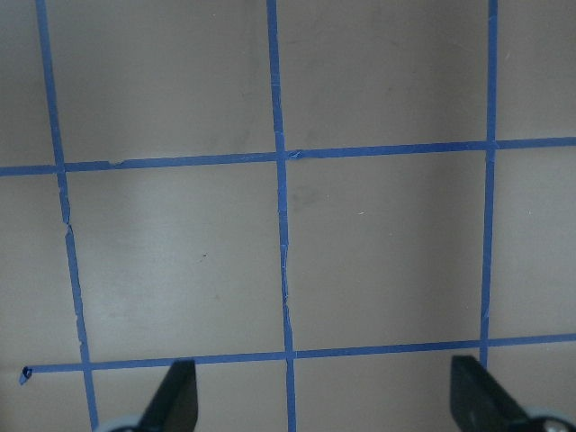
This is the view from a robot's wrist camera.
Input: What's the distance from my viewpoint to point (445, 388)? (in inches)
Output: 20.4 in
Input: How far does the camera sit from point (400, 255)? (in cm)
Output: 48.8 cm
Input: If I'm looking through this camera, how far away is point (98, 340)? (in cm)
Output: 49.6 cm
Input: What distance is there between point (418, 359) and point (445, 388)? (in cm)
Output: 5.3 cm
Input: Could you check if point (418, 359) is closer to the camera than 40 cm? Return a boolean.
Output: false
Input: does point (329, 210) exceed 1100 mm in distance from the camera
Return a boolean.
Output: false
